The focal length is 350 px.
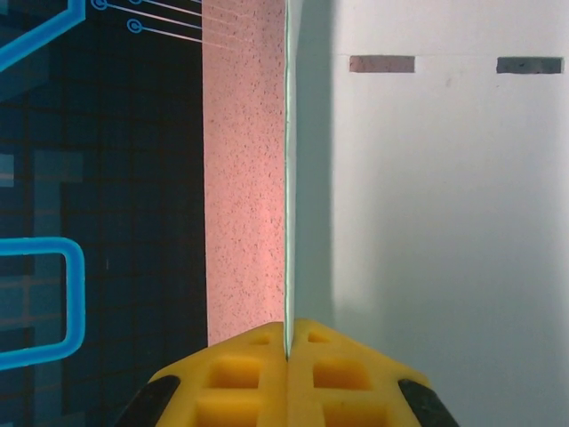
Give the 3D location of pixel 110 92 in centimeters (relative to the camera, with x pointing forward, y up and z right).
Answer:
(41.0, 14.3, -20.8)

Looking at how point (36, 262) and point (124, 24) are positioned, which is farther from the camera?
point (124, 24)

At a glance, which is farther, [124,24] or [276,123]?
[124,24]

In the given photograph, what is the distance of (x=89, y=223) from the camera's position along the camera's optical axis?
392 mm

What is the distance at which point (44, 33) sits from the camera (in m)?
0.379

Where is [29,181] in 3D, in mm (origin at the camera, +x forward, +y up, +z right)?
(367, 33, -273)

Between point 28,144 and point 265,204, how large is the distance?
0.893ft

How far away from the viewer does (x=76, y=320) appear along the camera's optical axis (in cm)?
38.1

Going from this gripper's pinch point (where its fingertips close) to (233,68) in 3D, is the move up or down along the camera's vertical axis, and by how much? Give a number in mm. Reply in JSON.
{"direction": "up", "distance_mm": 190}

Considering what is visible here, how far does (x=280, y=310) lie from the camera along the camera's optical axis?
0.940ft

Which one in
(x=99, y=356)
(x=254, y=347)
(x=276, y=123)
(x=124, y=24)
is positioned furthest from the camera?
(x=124, y=24)

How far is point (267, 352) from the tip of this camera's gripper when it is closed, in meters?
0.022

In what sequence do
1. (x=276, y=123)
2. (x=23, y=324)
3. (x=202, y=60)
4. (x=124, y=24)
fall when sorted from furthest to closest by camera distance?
(x=202, y=60) → (x=124, y=24) → (x=23, y=324) → (x=276, y=123)

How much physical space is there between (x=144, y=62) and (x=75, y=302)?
29.8 cm

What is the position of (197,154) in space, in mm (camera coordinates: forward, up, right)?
(458, 78, -115)

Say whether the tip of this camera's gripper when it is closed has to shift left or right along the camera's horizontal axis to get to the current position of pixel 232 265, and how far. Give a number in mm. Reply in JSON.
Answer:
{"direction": "left", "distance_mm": 58}

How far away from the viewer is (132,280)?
41.2 cm

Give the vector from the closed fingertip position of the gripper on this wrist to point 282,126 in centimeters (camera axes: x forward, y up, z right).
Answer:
(19.0, 10.5, -0.3)

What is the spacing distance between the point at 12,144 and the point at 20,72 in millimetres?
79

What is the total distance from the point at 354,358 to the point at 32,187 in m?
0.415

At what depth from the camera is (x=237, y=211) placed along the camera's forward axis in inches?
14.32

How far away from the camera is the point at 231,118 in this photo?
0.377 metres

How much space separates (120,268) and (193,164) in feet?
0.514

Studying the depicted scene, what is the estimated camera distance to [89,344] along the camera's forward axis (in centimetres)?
38.6

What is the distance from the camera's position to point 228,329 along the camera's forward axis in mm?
391

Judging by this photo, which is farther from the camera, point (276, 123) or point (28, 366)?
point (28, 366)

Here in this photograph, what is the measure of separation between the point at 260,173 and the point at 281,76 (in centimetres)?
8.5
